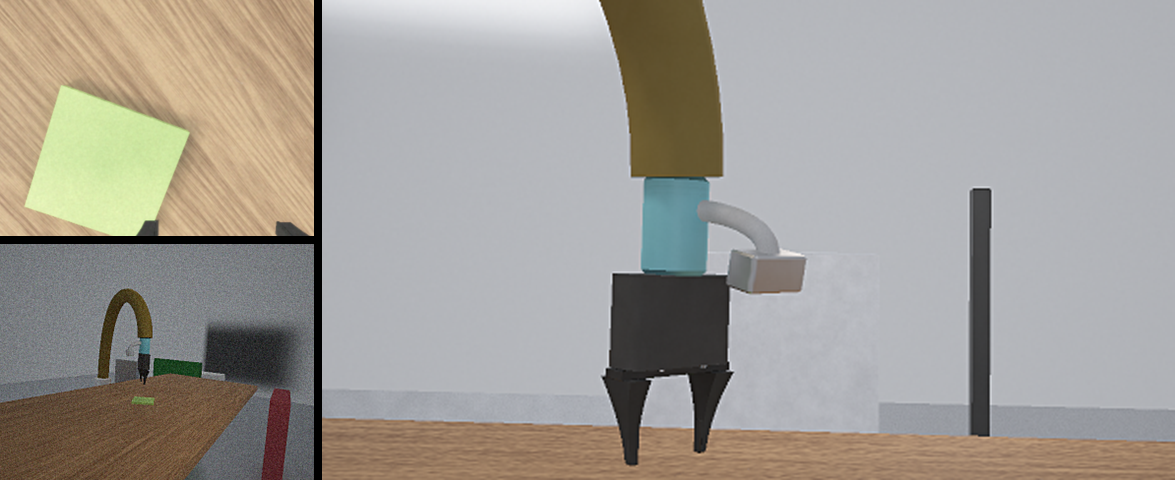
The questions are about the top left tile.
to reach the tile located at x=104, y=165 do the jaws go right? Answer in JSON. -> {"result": false}
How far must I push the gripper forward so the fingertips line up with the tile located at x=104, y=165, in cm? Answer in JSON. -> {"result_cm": 5.1}
